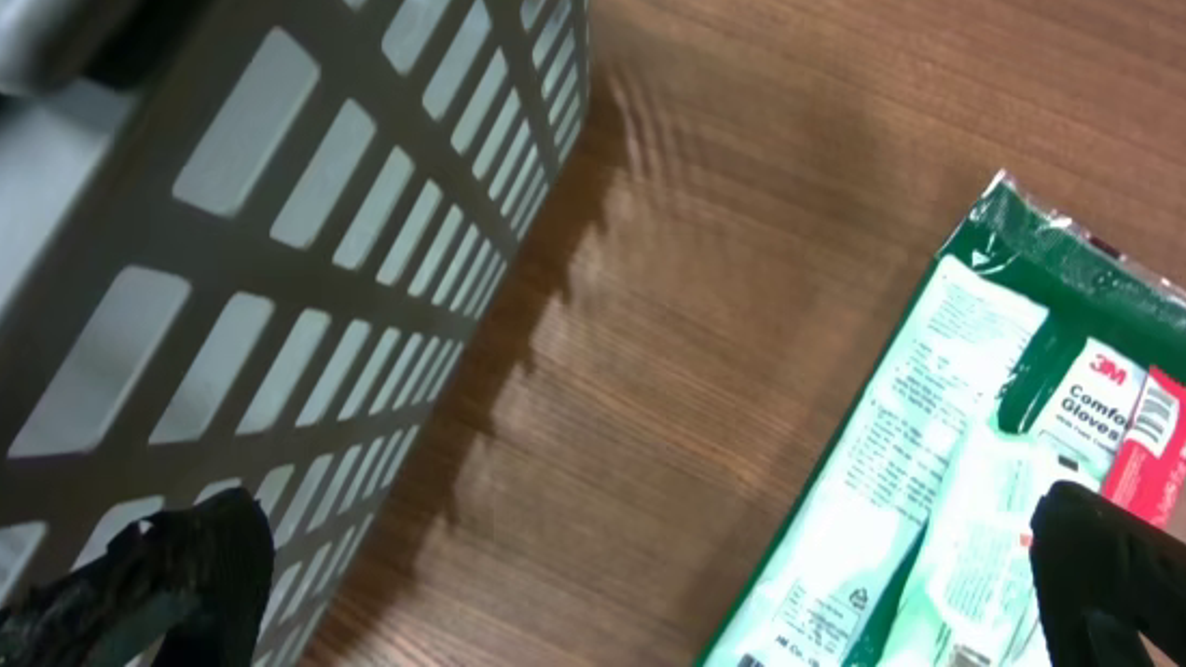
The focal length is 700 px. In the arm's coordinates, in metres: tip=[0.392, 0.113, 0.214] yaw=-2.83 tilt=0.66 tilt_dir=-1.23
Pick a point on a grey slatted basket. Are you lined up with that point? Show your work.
Grey slatted basket: pixel (257, 214)
Where the gripper would land if lowered straight down: (677, 457)
Offset right in the image ~ -0.072 m
Offset up in the image ~ 0.050 m
Image right, in the arm's axes = (cos(yaw), sin(yaw)) = (cos(-2.83), sin(-2.83)) = (-0.952, -0.307)
Image up, in the arm's axes = (-sin(yaw), cos(yaw)) = (0.307, -0.952)
Move = offset right * image right + offset up * image up = -0.072 * (-0.952, -0.307) + 0.050 * (0.307, -0.952) = (0.084, -0.025) m
New position = tip + move = (0.392, 0.113) + (0.084, -0.025) = (0.476, 0.088) m
Distance to move = sqrt(0.084**2 + (-0.025)**2) = 0.088 m
Lined up (within 0.02 m)? 0.088 >= 0.02, so no
